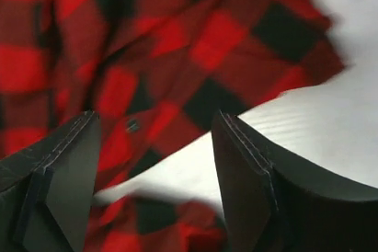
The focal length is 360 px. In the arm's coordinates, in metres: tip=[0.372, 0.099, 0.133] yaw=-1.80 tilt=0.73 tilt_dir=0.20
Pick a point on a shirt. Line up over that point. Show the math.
Shirt: pixel (122, 34)
Where the gripper would land: (213, 68)
Error right in the image ~ -0.067 m
Error up in the image ~ 0.023 m
Image right, in the arm's axes = (cos(yaw), sin(yaw)) = (cos(-1.80), sin(-1.80)) = (-0.227, -0.974)
Image up, in the arm's axes = (-sin(yaw), cos(yaw)) = (0.974, -0.227)
Move = error right * image right + error up * image up = -0.067 * (-0.227, -0.974) + 0.023 * (0.974, -0.227) = (0.038, 0.060) m
New position = tip + move = (0.372, 0.099) + (0.038, 0.060) = (0.410, 0.159) m
Length of the move = sqrt(0.038**2 + 0.060**2) = 0.071 m
Already lined up (within 0.02 m)? 0.071 >= 0.02, so no
